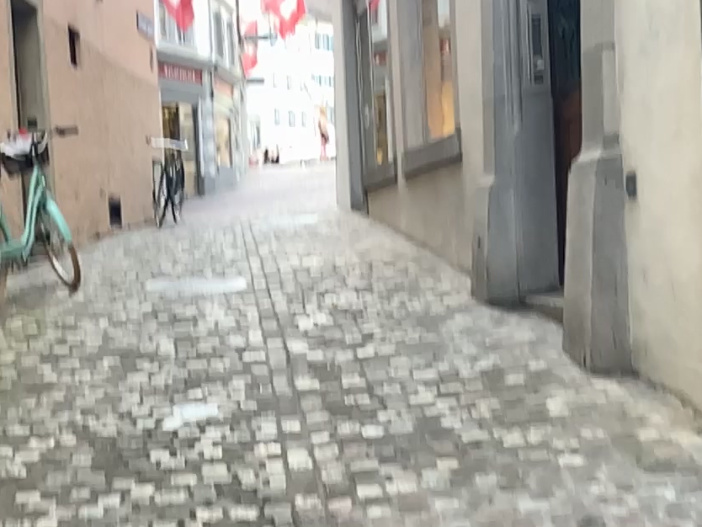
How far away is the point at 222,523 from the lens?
4.01m

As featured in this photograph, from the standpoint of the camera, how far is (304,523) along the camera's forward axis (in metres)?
3.98

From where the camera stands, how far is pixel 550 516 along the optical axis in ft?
12.7

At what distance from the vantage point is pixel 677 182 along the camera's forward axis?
191 inches
